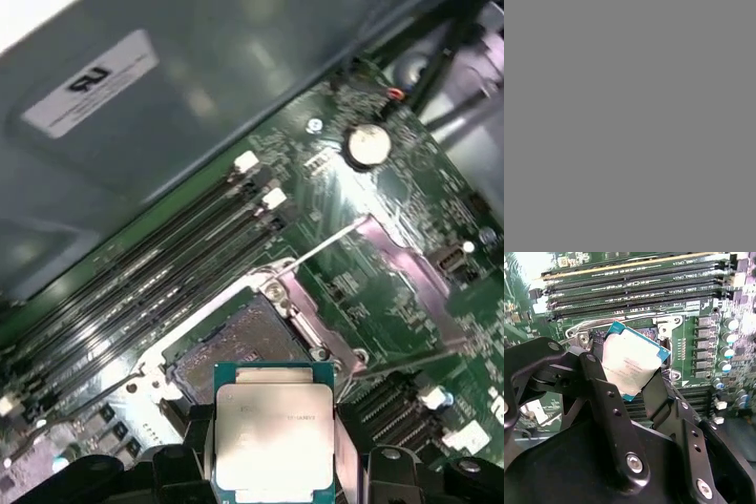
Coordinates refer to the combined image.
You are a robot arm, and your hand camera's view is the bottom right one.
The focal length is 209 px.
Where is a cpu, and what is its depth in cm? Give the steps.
Location: (633, 364)
Opposite edges: (604, 339), (651, 378)
Size in the image = √((651 - 604)² + (378 - 339)²) = 61 px
Real size ≈ 4.3 cm
Distance = focal length · real size / size in the image = 209 · 4.3 / 61 = 14.7 cm
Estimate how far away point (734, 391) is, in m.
0.21
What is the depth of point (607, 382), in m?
0.09
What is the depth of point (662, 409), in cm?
12.9
